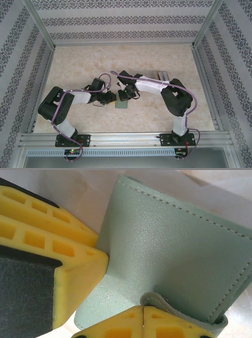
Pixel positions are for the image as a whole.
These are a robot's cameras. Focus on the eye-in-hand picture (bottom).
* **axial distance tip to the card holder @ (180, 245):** 6 millimeters
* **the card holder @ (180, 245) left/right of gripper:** right
